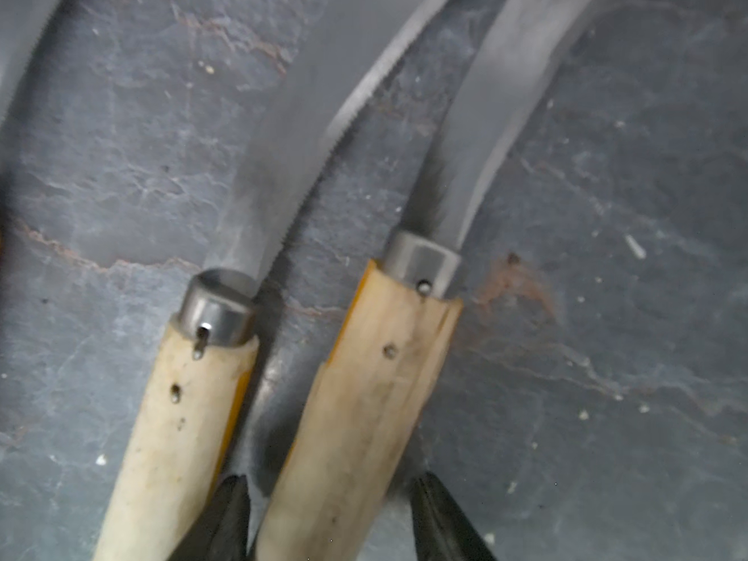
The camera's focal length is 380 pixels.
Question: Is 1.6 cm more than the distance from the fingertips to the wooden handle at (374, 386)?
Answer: No

